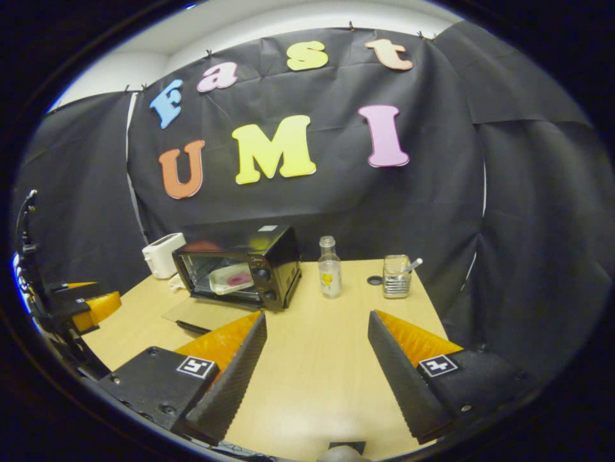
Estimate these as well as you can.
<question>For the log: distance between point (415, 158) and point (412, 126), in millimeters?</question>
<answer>152 millimeters</answer>
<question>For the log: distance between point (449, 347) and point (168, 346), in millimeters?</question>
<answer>594 millimeters</answer>
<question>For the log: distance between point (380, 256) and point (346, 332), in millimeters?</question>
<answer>476 millimeters</answer>
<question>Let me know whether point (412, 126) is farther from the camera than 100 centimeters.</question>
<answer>no</answer>
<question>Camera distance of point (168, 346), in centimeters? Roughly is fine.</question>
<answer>36 centimeters</answer>
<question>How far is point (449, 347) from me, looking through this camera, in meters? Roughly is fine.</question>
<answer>0.07 meters</answer>
